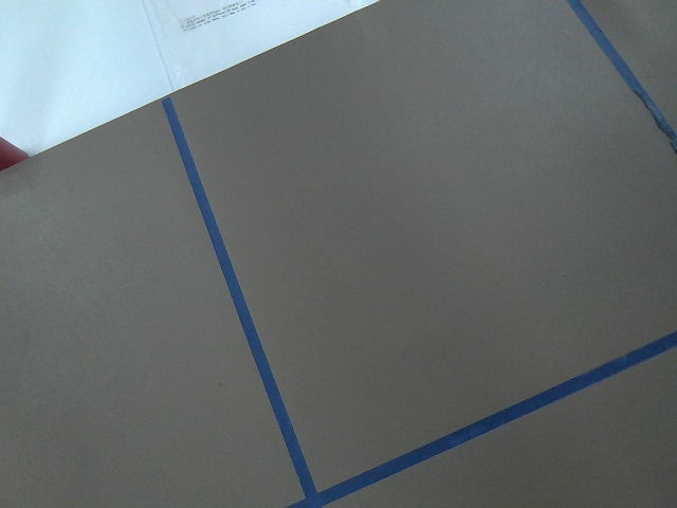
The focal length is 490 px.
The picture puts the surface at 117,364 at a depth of 17 inches.
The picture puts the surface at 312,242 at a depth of 17 inches.
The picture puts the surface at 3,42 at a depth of 27 inches.
